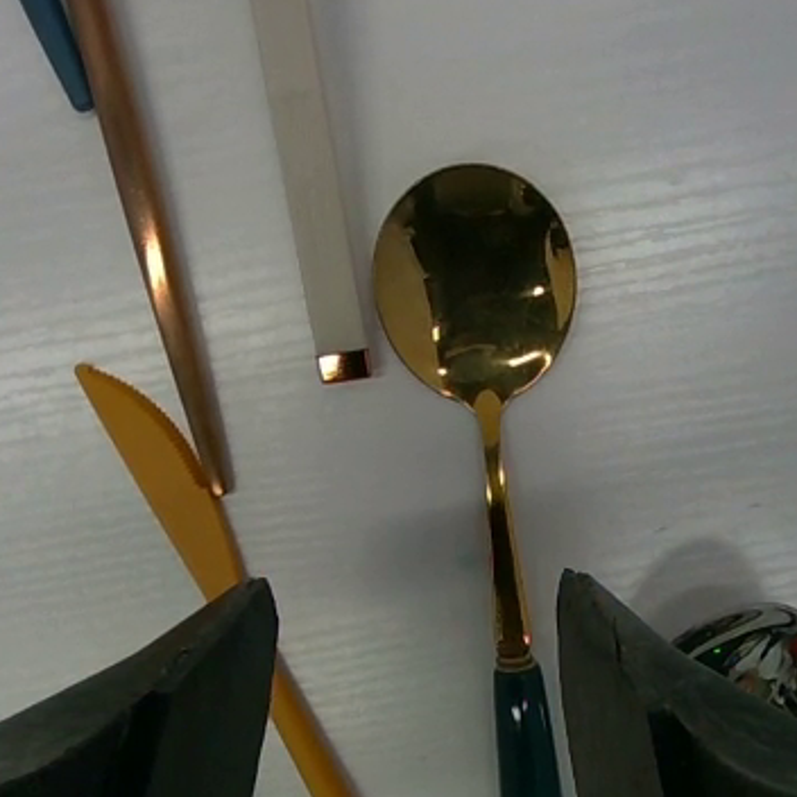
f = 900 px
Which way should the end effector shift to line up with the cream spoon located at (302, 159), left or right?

left

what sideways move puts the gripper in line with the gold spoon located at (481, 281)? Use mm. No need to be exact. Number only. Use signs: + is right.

12

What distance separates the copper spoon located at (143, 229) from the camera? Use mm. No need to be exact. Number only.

182

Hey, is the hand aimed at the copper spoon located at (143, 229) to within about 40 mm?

no

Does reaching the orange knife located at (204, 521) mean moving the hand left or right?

left

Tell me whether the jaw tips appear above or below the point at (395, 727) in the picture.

above

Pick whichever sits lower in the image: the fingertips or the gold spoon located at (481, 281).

the fingertips

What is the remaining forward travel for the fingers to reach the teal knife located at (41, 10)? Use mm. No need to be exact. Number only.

104

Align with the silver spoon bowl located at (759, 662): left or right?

right

